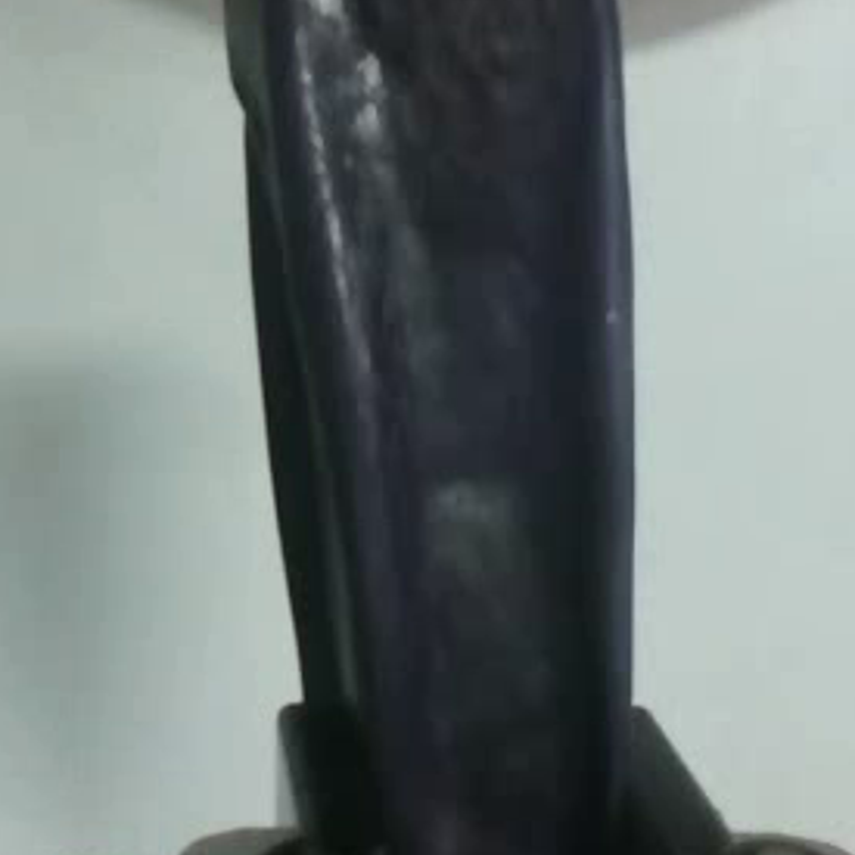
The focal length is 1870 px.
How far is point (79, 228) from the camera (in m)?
0.335
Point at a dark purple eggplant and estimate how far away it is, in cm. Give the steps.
Location: (424, 45)
Opposite edges: (271, 432), (630, 399)
Span in pixels = sqrt((630 - 271)**2 + (432 - 399)**2) = 361 px
Actual span ~ 3.1 cm
Depth = focal length * actual span / span in pixels = 1870 * 3.1 / 361 = 16.1 cm
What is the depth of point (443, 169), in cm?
15.1
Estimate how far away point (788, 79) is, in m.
0.336
